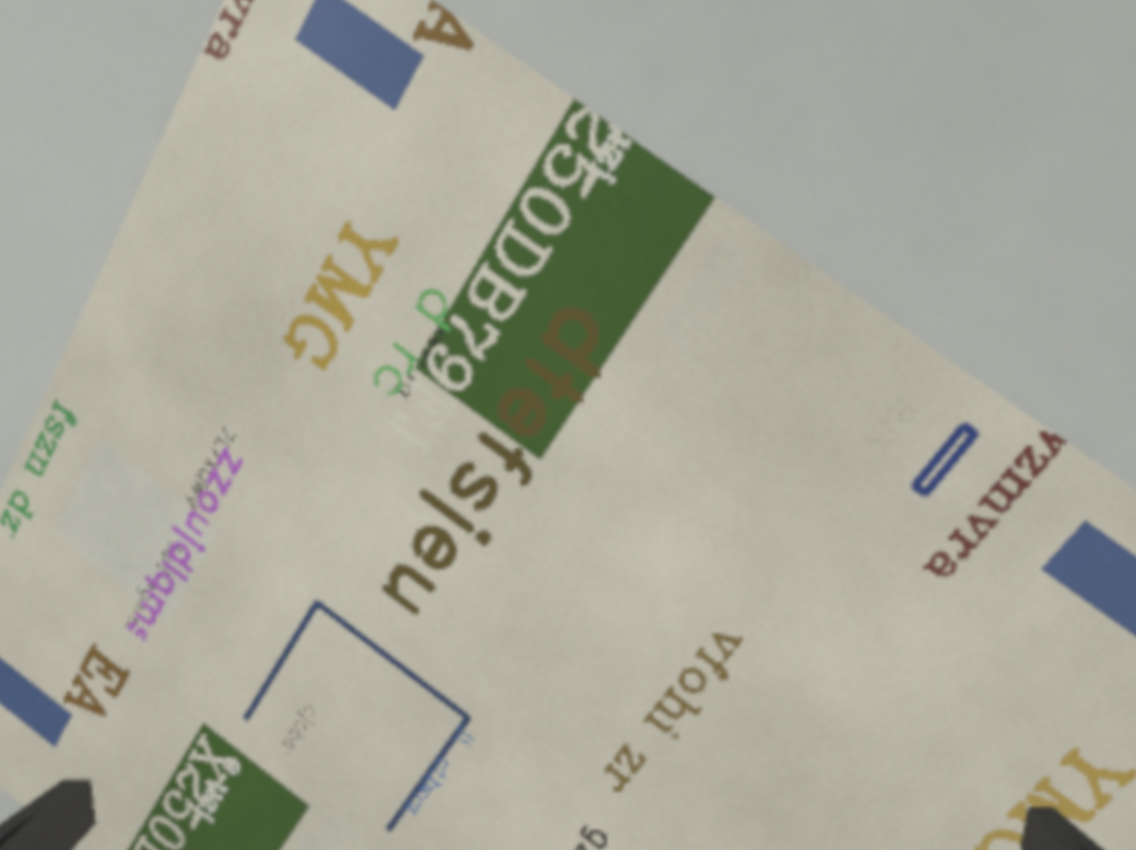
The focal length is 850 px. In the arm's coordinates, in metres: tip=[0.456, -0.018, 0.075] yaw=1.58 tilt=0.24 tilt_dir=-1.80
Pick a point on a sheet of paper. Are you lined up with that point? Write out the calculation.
Sheet of paper: at (666, 666)
Where the gripper would land: (665, 605)
Error right in the picture: about 0.001 m
Error up in the picture: about -0.012 m
Picture right, in the arm's axes = (cos(yaw), sin(yaw)) = (cos(1.58), sin(1.58)) = (-0.009, 1.000)
Picture up, in the arm's axes = (-sin(yaw), cos(yaw)) = (-1.000, -0.009)
Move = error right * picture right + error up * picture up = 0.001 * (-0.009, 1.000) + (-0.012) * (-1.000, -0.009) = (0.012, 0.001) m
Goal = tip + move = (0.456, -0.018) + (0.012, 0.001) = (0.468, -0.017) m
Length of the move = sqrt(0.012^2 + 0.001^2) = 0.012 m
Lined up (within 0.02 m)? 0.012 < 0.02, so yes
